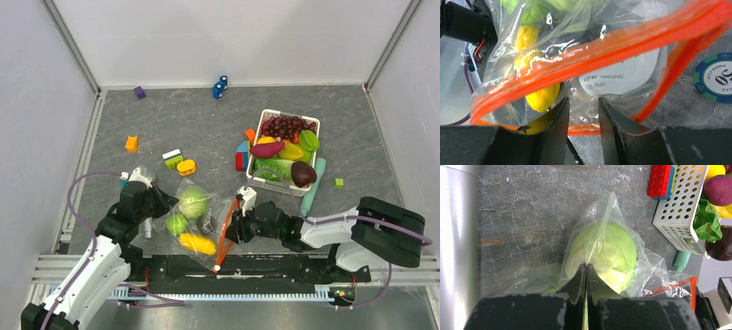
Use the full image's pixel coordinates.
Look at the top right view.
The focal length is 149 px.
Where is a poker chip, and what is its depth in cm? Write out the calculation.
Location: (716, 77)
Edge pixels: (712, 55), (712, 100)
Apparent size = 100 − 55 = 45 px
True size ≈ 3.7 cm
Depth = focal length × true size / apparent size = 149 × 3.7 / 45 = 12.3 cm
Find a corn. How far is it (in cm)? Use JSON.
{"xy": [541, 98], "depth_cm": 16.7}
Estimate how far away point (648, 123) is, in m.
0.142
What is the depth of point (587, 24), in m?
0.184
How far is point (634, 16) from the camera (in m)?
0.162
